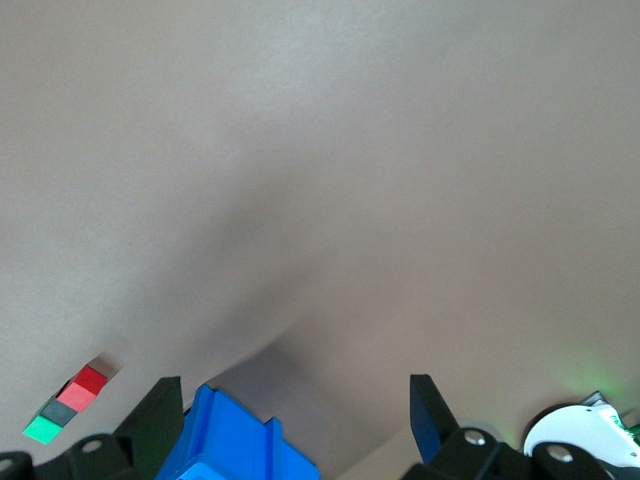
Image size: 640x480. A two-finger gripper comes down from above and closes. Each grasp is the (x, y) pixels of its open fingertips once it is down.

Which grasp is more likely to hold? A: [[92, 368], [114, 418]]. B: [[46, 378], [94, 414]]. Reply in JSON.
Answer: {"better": "B", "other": "slips"}

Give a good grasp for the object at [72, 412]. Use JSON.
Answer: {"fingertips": [[51, 381], [89, 412]]}

